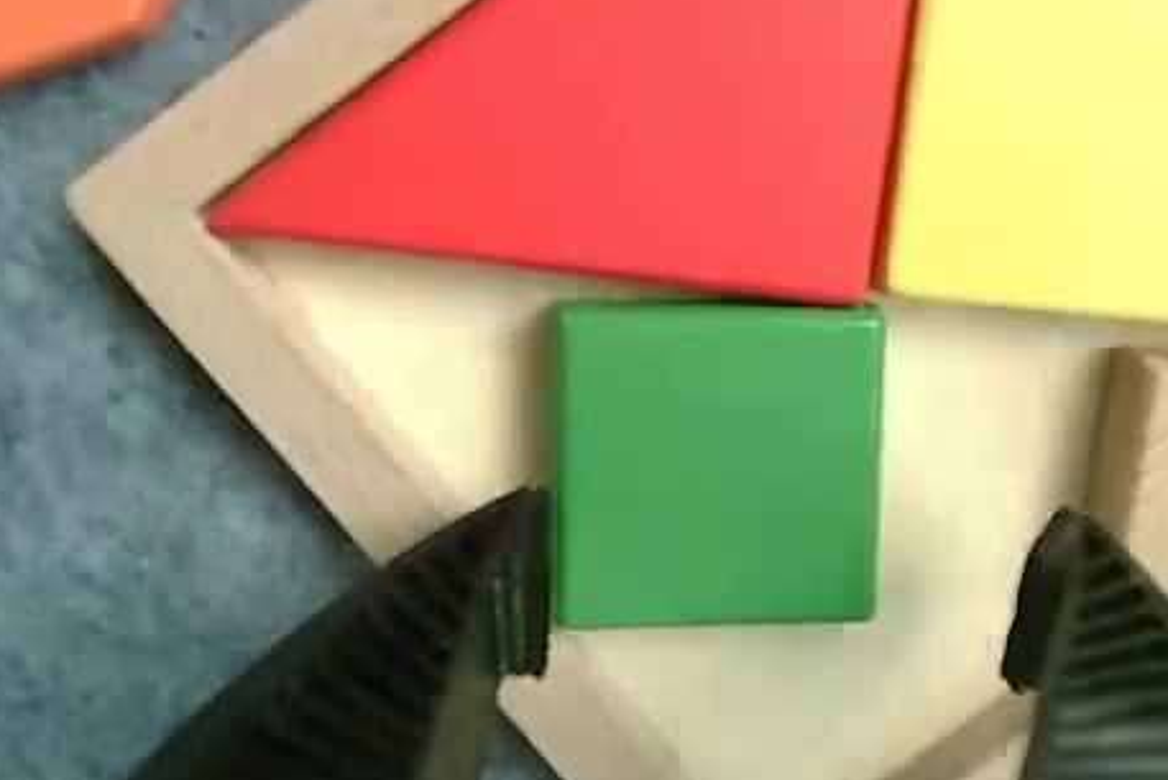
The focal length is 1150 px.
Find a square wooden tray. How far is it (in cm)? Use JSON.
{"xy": [167, 223], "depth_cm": 12.3}
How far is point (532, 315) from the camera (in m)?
0.13
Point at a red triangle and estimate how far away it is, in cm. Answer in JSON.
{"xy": [650, 52], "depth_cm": 12.4}
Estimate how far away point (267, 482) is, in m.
0.13
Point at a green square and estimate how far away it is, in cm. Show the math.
Pixel: (719, 459)
Edge pixels: (558, 465), (880, 469)
Size in the image = sqrt((880 - 558)^2 + (469 - 465)^2) = 322 px
Physical size ≈ 3.7 cm
Depth = focal length * physical size / size in the image = 1150 * 3.7 / 322 = 13.2 cm
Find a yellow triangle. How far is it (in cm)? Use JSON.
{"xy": [1125, 80], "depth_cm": 12.9}
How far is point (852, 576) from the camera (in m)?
0.13
